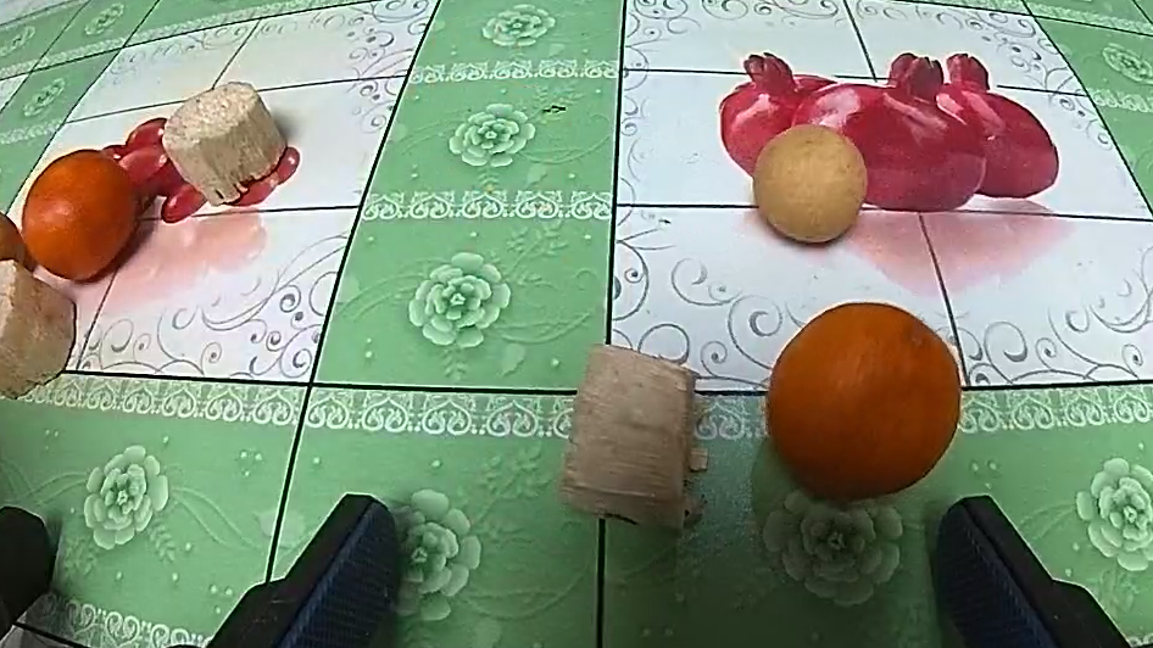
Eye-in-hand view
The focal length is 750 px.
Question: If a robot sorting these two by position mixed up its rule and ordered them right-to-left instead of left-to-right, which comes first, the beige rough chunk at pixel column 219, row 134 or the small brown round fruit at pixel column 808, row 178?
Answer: The small brown round fruit

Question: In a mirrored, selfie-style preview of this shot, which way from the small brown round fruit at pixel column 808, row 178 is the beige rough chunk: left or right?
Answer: Right

